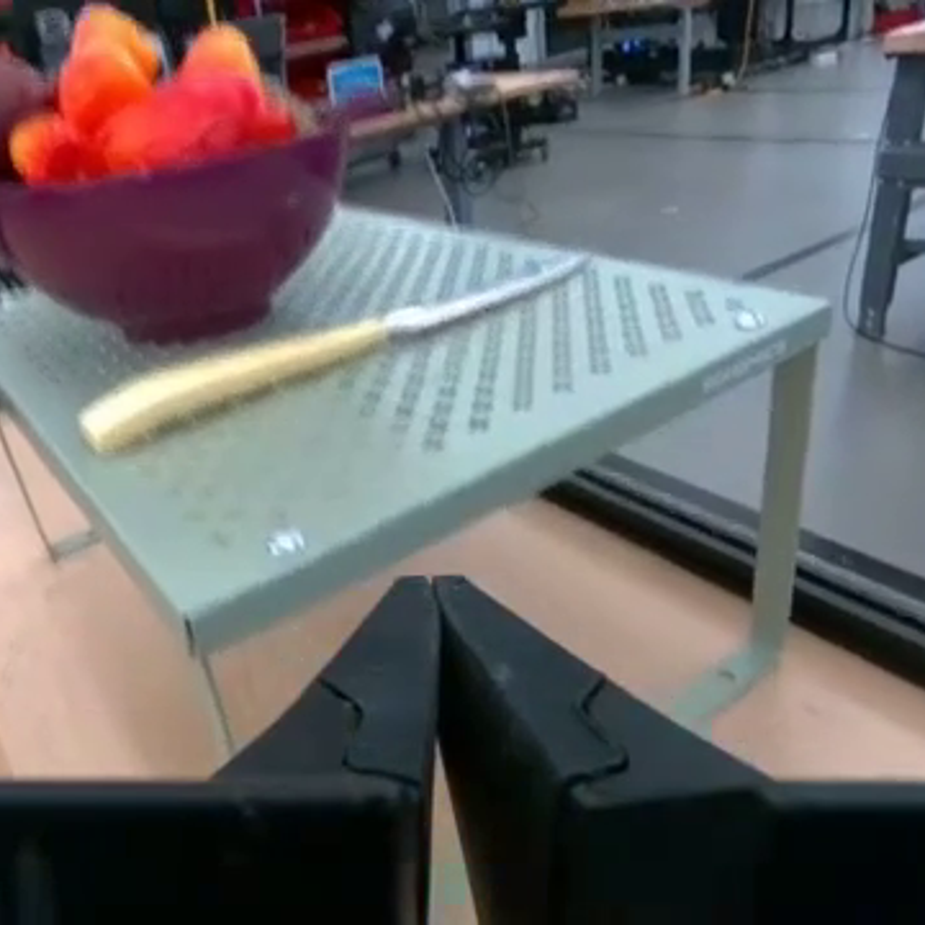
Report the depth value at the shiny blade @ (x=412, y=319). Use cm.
About 30.1 cm
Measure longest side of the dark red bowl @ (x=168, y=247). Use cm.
About 11.2 cm
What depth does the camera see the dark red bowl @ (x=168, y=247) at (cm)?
About 27.5 cm
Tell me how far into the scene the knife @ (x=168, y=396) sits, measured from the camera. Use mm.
About 253 mm
